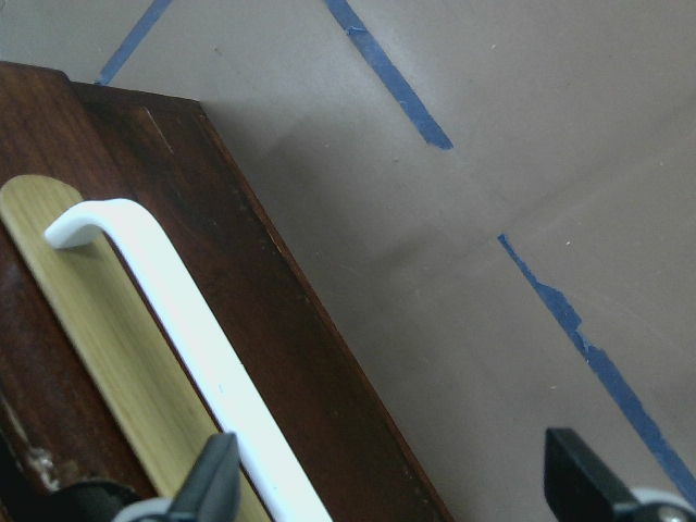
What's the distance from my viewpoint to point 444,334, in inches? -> 11.2
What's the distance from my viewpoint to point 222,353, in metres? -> 0.147
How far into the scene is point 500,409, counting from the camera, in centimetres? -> 28.1
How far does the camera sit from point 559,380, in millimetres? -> 265
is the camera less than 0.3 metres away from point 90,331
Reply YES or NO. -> YES
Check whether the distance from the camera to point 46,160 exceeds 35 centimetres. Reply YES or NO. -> NO
